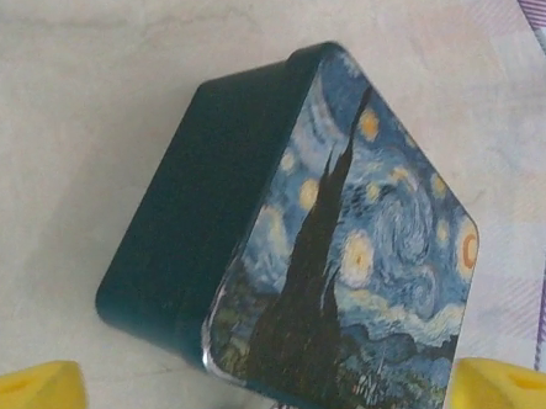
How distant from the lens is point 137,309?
169 millimetres

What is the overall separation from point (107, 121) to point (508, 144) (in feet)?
1.586

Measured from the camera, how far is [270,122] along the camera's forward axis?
0.174 m

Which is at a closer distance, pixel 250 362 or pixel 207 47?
pixel 250 362

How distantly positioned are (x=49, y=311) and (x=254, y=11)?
0.586 feet

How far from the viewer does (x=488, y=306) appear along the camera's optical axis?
0.507 m

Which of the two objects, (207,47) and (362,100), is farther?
(207,47)

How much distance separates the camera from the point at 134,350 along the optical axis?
0.680 ft

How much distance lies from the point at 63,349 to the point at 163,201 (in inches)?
2.71

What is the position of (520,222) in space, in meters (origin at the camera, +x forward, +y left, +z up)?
(0.582, -0.296, -0.021)

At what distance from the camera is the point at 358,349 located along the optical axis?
19.7 cm

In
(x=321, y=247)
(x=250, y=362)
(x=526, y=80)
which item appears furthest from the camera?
(x=526, y=80)

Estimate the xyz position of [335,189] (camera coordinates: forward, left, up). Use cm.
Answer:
(18.4, -2.4, 0.6)

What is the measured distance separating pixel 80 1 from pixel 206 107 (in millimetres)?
65

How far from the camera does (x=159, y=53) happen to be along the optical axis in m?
0.214

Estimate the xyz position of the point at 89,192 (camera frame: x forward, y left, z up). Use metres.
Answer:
(0.191, 0.073, 0.005)

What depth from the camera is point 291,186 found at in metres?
0.165

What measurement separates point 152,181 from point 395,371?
13.8 cm

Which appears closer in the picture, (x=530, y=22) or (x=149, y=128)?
(x=149, y=128)

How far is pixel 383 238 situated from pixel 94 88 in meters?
0.135

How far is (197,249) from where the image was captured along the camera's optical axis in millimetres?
162

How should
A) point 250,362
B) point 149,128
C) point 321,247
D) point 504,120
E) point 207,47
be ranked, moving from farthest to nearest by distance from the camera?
point 504,120 → point 207,47 → point 149,128 → point 321,247 → point 250,362

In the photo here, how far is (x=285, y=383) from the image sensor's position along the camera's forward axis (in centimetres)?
16.5
